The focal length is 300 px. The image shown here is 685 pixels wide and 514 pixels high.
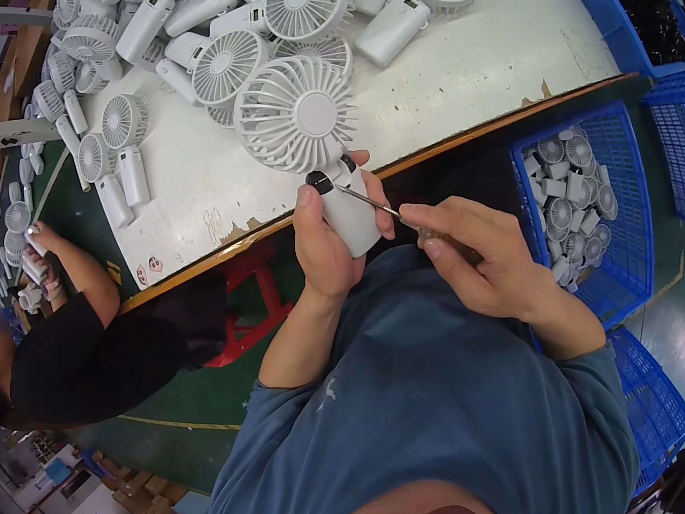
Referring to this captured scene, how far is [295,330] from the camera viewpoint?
12.57 inches

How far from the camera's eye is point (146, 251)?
1.374ft

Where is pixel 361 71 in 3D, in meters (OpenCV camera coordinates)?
(0.026, -0.203, 0.281)

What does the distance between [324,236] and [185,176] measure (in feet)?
0.868

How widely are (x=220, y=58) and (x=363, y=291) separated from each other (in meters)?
0.352

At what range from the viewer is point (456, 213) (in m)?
0.195

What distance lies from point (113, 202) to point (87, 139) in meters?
0.133

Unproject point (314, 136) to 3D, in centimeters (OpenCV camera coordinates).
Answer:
(-1.7, -7.8, 18.0)

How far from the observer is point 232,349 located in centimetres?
89.1

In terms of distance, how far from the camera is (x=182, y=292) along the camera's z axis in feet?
2.150

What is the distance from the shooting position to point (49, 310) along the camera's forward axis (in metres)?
0.543

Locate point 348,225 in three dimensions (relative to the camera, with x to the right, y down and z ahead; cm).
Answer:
(0.6, -2.6, 24.8)

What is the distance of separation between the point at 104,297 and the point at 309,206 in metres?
0.537

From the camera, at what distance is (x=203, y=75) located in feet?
0.741

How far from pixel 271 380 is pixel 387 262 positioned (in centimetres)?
25.5

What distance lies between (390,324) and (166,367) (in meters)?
0.593

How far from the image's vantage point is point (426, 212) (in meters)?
0.206

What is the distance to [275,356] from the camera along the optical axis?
0.359 m
